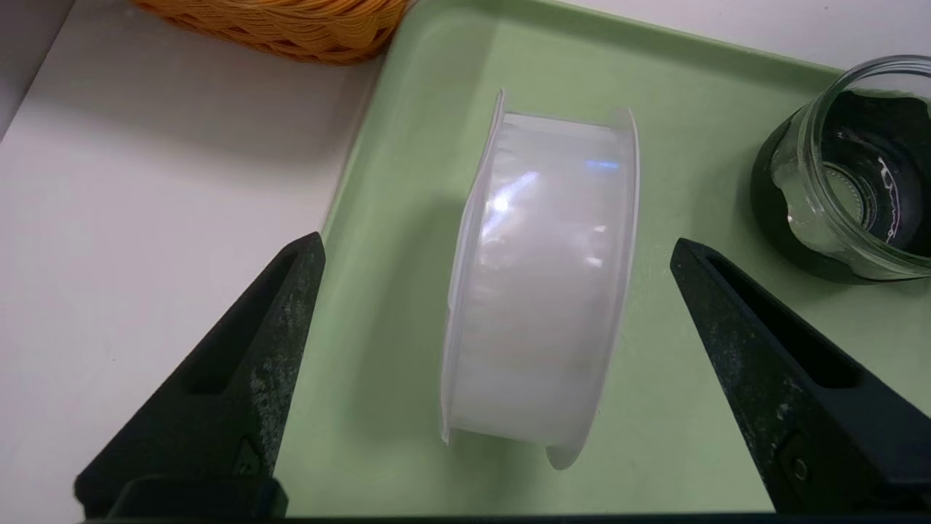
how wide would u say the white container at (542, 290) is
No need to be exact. 4 cm.
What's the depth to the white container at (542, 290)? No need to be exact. 10 cm.
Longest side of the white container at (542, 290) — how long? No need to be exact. 8 cm.
